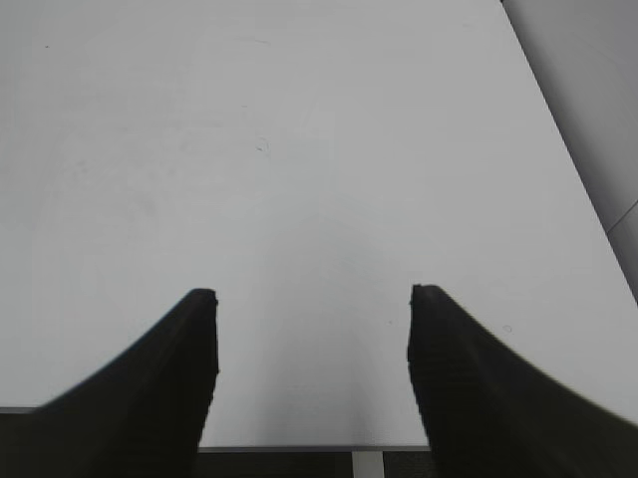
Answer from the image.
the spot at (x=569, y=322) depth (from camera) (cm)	39
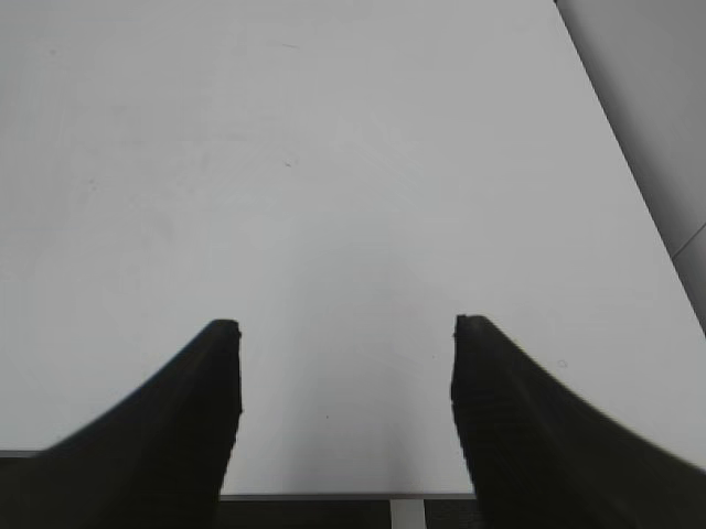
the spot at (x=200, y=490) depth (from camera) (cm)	9
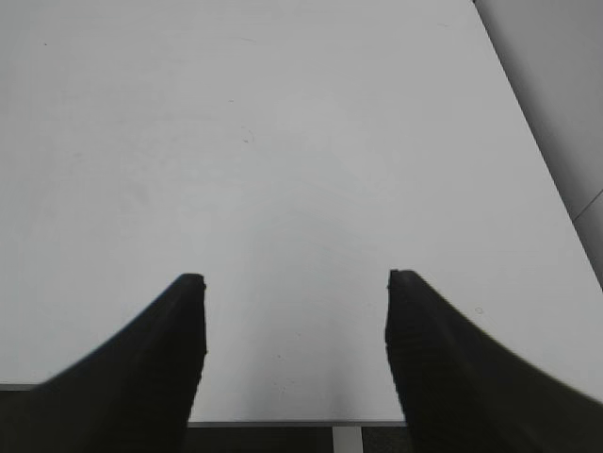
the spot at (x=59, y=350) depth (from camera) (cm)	33
